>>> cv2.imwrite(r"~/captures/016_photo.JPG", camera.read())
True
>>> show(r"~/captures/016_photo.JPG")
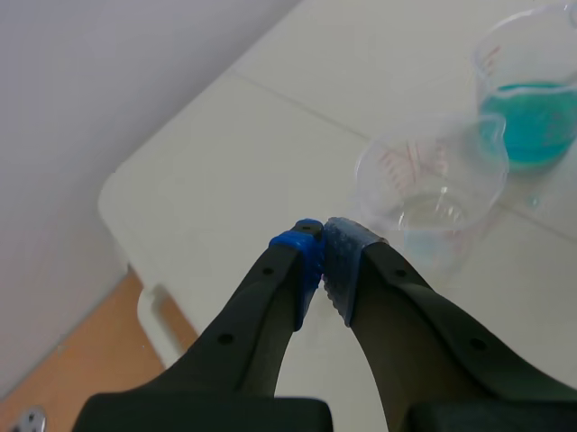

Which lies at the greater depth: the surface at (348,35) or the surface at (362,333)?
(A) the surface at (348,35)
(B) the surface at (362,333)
(A)
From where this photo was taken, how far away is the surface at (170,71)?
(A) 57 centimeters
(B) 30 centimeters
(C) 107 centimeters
(A)
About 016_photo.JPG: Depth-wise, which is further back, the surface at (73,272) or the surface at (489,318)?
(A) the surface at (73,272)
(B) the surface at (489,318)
(A)
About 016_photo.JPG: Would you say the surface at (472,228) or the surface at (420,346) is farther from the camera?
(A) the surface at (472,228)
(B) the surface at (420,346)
(A)
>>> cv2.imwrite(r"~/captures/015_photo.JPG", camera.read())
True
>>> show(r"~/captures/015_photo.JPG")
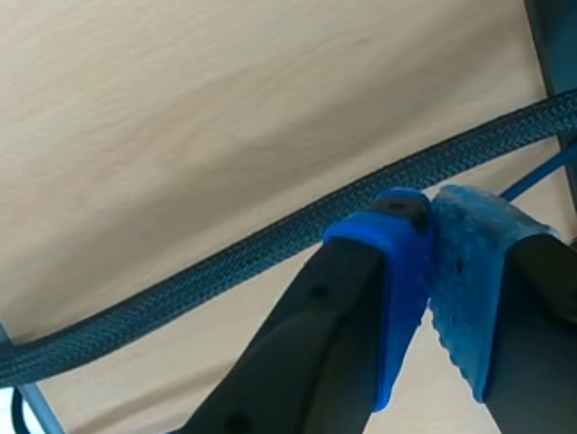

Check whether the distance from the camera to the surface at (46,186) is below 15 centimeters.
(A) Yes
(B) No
(B)
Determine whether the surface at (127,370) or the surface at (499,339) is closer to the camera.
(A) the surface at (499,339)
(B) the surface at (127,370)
(A)
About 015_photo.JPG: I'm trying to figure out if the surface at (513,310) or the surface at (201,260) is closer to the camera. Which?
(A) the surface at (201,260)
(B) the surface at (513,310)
(B)
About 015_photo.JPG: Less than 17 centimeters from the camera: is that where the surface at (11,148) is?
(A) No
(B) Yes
(A)
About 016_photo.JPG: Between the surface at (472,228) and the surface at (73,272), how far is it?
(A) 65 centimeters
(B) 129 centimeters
(A)
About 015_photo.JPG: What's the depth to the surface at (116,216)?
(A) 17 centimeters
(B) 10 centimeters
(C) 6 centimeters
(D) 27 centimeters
(D)
